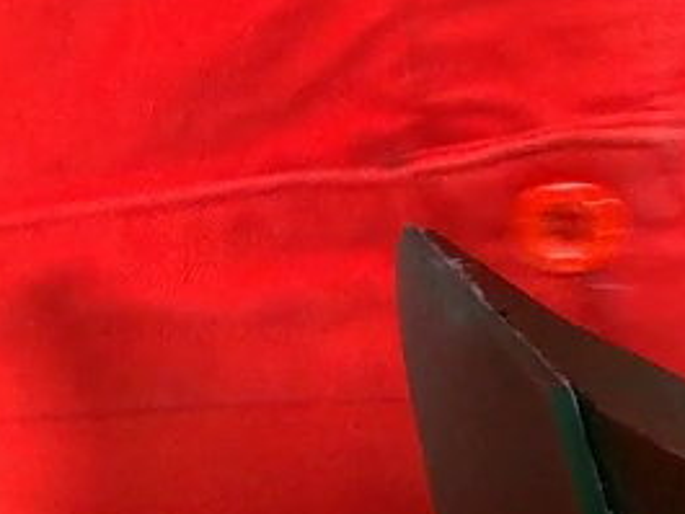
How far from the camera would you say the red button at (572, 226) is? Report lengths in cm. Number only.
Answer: 15.8
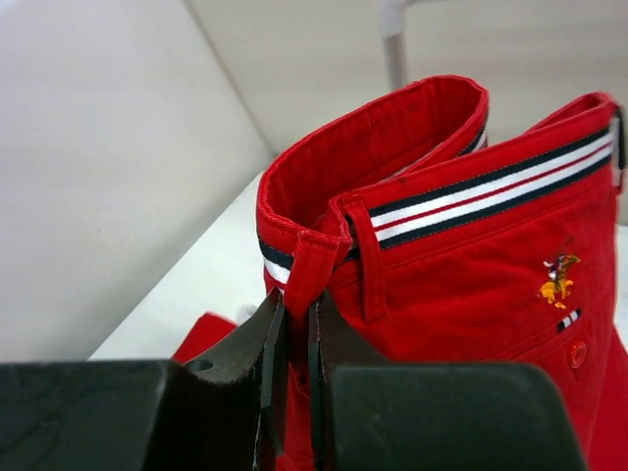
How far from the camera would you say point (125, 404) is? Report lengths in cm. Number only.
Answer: 3.1
